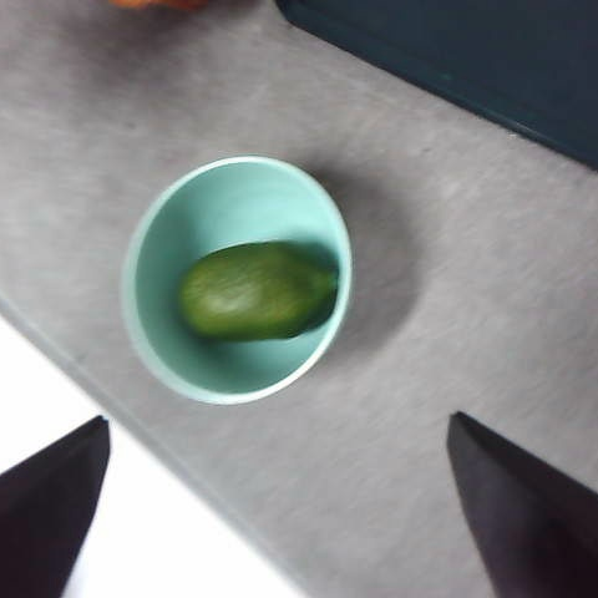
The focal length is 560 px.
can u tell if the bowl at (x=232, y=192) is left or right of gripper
left
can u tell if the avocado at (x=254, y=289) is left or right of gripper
left
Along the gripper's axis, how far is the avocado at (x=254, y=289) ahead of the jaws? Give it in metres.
0.159 m
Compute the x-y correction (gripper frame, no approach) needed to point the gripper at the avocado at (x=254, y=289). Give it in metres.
0.012 m left; 0.026 m down
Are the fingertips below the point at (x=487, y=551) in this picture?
no
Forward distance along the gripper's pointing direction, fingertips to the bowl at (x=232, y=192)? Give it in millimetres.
202 mm
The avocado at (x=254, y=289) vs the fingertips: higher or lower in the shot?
higher
